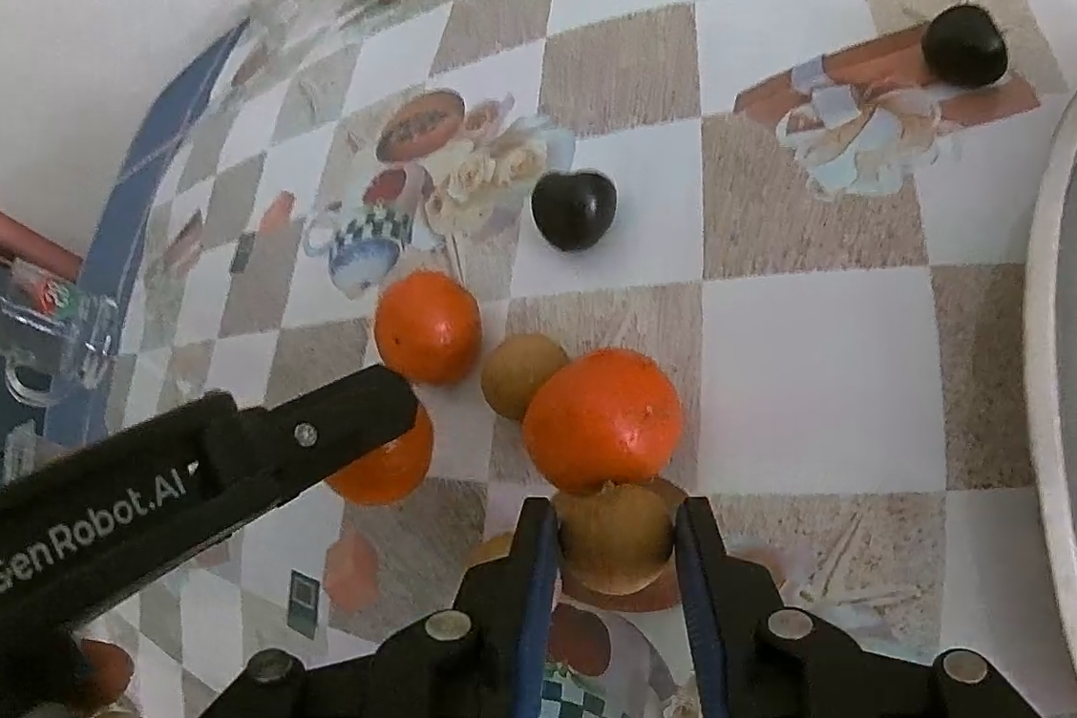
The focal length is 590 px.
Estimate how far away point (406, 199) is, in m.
0.234
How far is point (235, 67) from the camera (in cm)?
40.5
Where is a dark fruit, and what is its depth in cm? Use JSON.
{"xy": [572, 206], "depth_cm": 17.3}
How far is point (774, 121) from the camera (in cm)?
17.4
